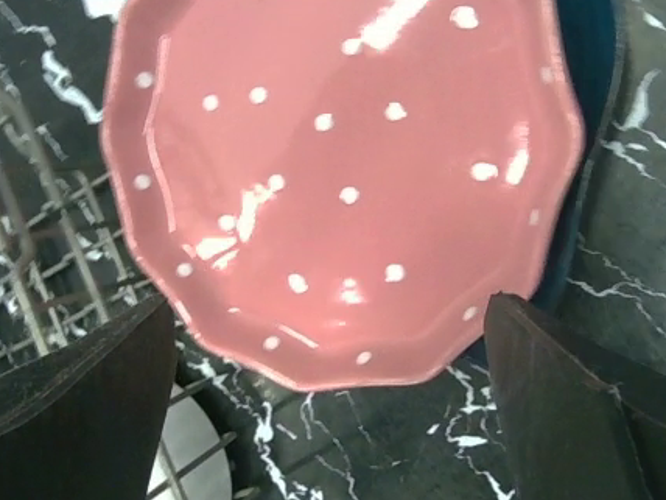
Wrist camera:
1. In three-dimensional space, how far apart are the spot at (283, 47) and the spot at (442, 13) in cm?
6.4
2. Depth to the spot at (442, 13), please. (Unit: cm)
22.8
3. The spot at (470, 14) to the spot at (512, 117), how far in cm?
3.8
